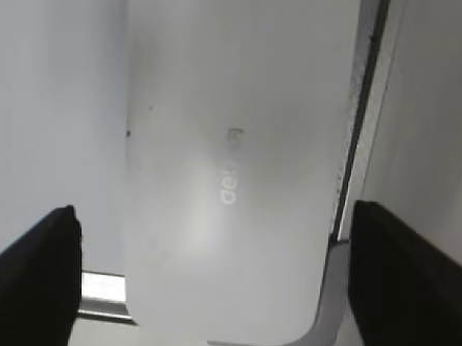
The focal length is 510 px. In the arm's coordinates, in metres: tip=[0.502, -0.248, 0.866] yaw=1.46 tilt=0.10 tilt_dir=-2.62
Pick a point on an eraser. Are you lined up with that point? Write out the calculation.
Eraser: pixel (241, 118)
Spot straight below the gripper: (218, 168)
Offset right in the picture ~ 0.007 m
Offset up in the picture ~ 0.016 m
Picture right, in the arm's axes = (cos(yaw), sin(yaw)) = (cos(1.46), sin(1.46)) = (0.111, 0.994)
Picture up, in the arm's axes = (-sin(yaw), cos(yaw)) = (-0.994, 0.111)
Move = offset right * picture right + offset up * picture up = 0.007 * (0.111, 0.994) + 0.016 * (-0.994, 0.111) = (-0.015, 0.009) m
New position = tip + move = (0.502, -0.248) + (-0.015, 0.009) = (0.487, -0.239) m
Distance to move = sqrt((-0.015)**2 + 0.009**2) = 0.017 m
Lined up (within 0.02 m)? 0.017 < 0.02, so yes
